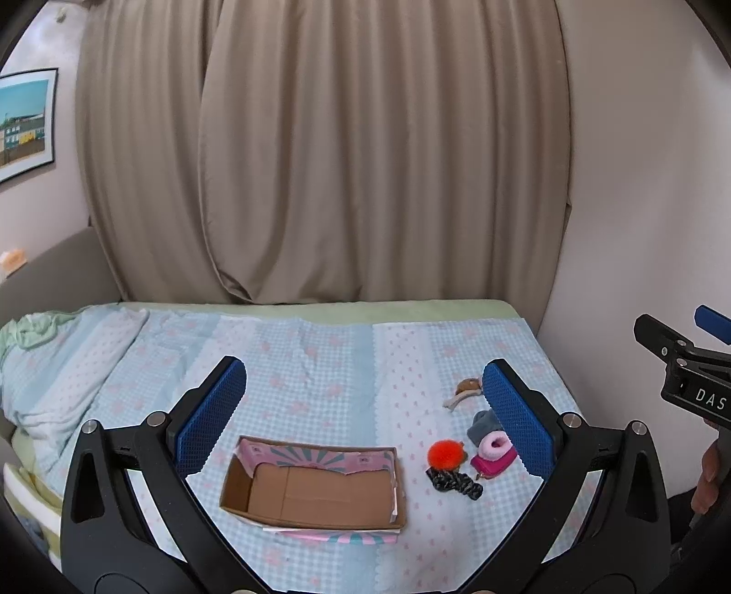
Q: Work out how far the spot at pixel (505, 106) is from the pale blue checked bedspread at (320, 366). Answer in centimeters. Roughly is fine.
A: 94 cm
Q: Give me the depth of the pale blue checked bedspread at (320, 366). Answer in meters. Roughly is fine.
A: 0.66 m
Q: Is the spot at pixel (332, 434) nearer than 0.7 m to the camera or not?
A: Yes
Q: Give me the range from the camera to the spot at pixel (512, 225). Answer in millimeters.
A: 830 mm
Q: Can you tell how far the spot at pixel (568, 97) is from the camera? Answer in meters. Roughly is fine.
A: 0.61 m
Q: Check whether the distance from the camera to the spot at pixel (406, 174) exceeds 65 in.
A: No
